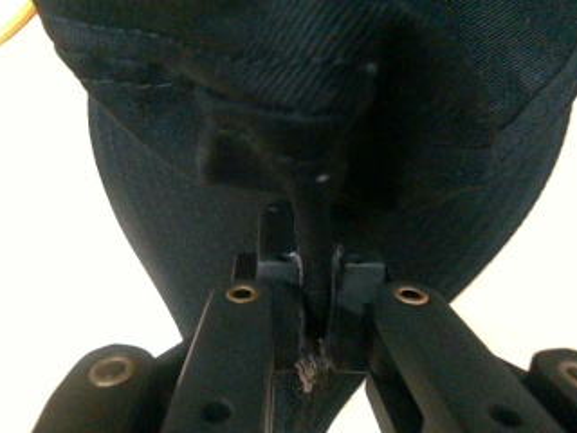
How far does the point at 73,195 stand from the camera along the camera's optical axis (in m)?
0.18

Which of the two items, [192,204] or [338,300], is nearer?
[338,300]

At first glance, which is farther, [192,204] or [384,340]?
[192,204]

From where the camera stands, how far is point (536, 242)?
186 mm

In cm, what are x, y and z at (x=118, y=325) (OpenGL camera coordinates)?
(-8.0, -5.1, -17.9)

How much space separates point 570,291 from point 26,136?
10.62 inches

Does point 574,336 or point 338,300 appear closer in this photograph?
point 338,300

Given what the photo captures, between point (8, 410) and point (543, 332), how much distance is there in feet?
0.82

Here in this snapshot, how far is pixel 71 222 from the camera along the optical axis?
0.18 metres

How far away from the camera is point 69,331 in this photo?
0.588ft

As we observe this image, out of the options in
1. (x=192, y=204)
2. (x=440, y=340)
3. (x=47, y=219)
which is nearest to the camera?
(x=440, y=340)

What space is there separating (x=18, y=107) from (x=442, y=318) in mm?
216

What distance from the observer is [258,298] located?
0.07 metres

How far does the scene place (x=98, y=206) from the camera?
0.18 m

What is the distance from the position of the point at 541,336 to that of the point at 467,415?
0.540ft

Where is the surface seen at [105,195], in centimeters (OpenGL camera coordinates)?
(-8.9, 1.0, -18.5)

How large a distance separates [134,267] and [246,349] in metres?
0.14

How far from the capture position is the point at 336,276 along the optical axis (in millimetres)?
83

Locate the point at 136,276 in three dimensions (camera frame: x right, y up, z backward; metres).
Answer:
(-0.073, -0.029, -0.182)

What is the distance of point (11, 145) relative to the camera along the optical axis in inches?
7.40

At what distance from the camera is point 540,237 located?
186 mm

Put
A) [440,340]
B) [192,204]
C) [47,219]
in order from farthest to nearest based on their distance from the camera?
[47,219] > [192,204] > [440,340]

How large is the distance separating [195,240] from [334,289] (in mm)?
93
